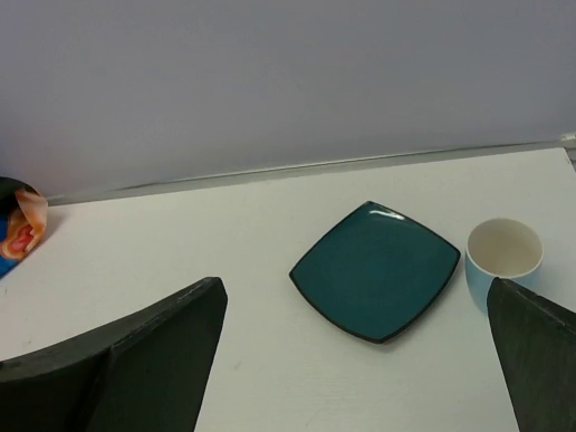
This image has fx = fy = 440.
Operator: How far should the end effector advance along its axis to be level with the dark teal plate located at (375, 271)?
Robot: roughly 25.3 cm
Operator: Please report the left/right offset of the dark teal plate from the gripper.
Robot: right by 2.8 cm
